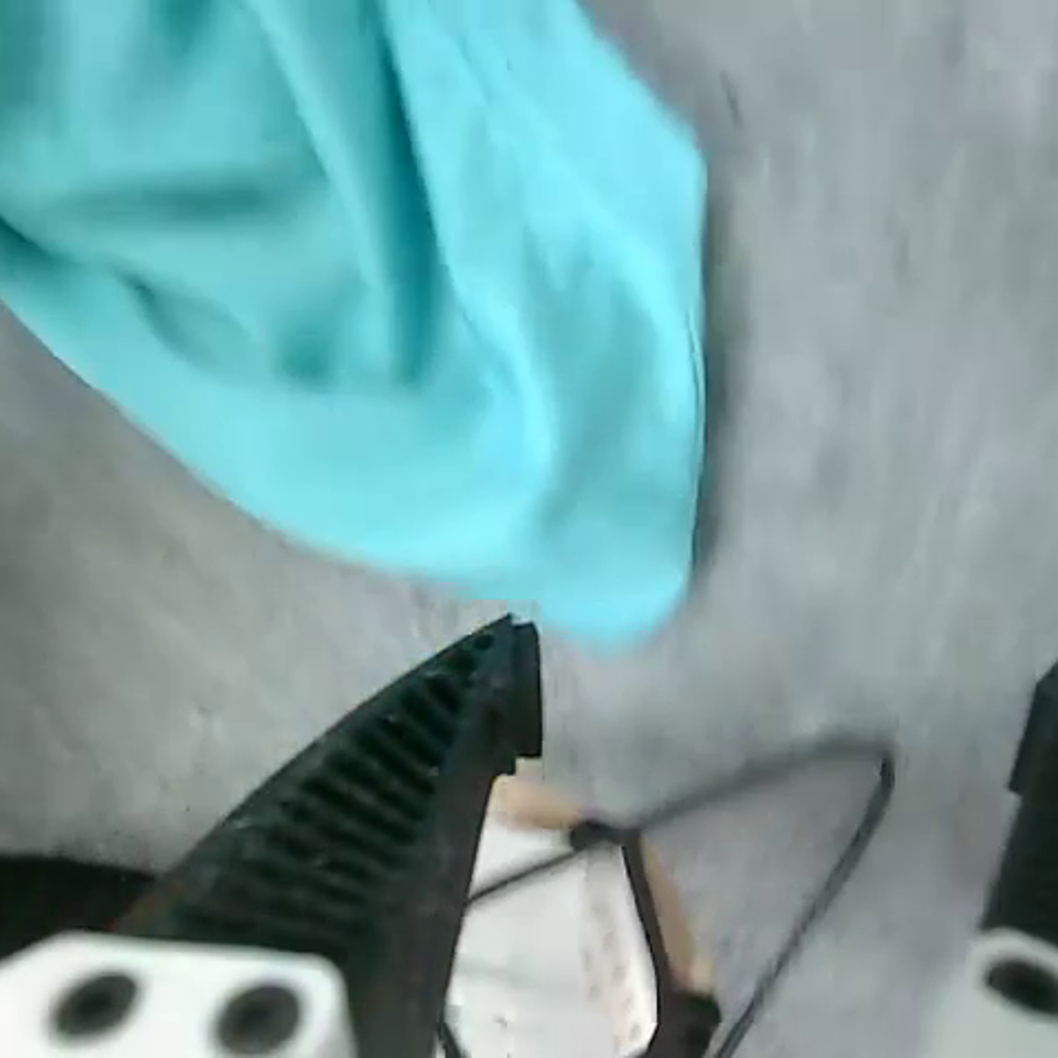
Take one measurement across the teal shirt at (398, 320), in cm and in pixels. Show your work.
Real span: about 14.5 cm
Edges: (20, 320), (704, 320)
Apparent span = 704 - 20 = 684 px
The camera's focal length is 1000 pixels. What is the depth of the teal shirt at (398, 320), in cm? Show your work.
Depth = focal length * real span / apparent span = 1000 * 14.5 / 684 = 21.2 cm
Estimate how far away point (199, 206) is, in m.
0.205
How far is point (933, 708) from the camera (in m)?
0.244
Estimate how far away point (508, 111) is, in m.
0.196
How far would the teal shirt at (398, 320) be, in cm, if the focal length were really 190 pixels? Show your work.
Depth = focal length * real span / apparent span = 190 * 14.5 / 684 = 4.0 cm
